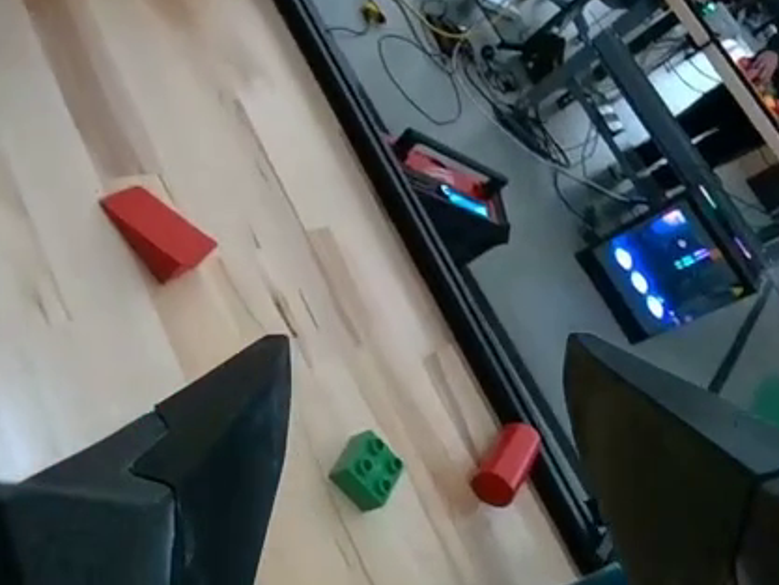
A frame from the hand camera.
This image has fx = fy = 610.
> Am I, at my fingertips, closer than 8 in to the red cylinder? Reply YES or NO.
NO
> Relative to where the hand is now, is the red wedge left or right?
The red wedge is positioned to the gripper's left.
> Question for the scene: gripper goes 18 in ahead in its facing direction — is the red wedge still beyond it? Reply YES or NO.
NO
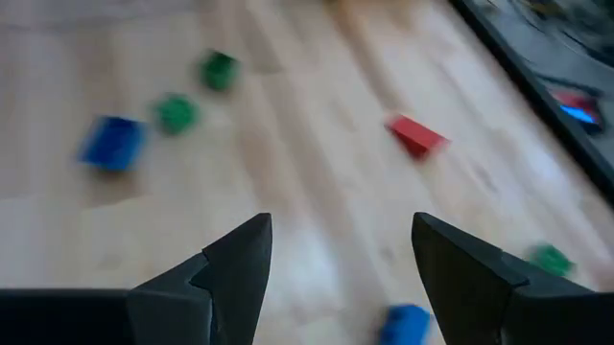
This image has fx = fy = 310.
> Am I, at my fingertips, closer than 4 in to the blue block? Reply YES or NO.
NO
